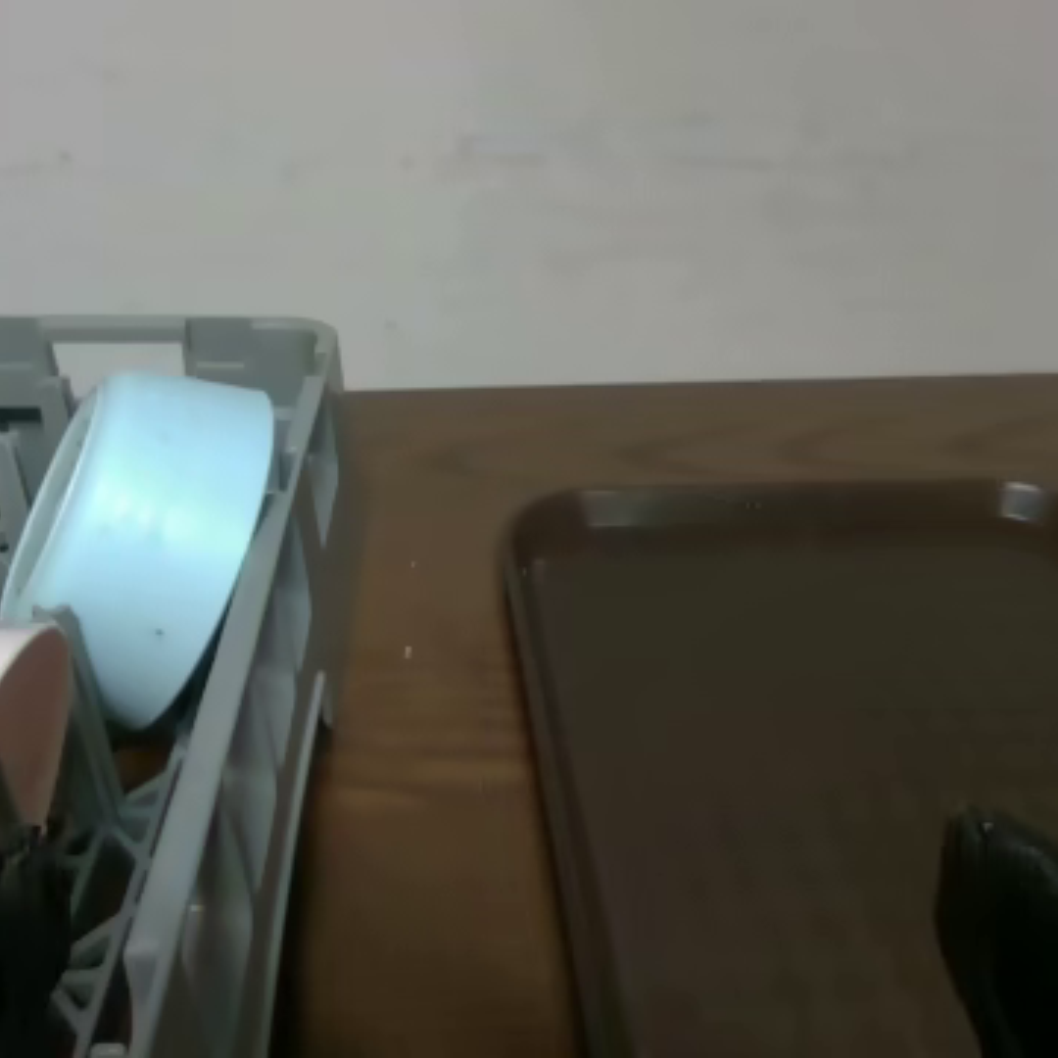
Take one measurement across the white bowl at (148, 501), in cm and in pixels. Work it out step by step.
Actual size ≈ 9.1 cm
Edges: (88, 659), (199, 383)
Apparent size = √((199 − 88)² + (659 − 383)²) = 297 px
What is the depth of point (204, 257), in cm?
56.0
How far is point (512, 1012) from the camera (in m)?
0.257
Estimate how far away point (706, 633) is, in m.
0.397
